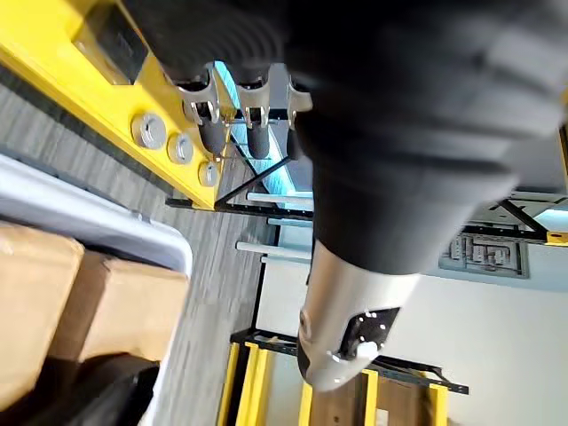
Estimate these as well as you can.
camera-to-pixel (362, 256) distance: 2.8 inches.
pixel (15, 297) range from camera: 7.4 inches.
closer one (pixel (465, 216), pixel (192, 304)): Pixel (465, 216).
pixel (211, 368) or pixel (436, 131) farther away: Pixel (211, 368).
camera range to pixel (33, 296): 7.9 inches.
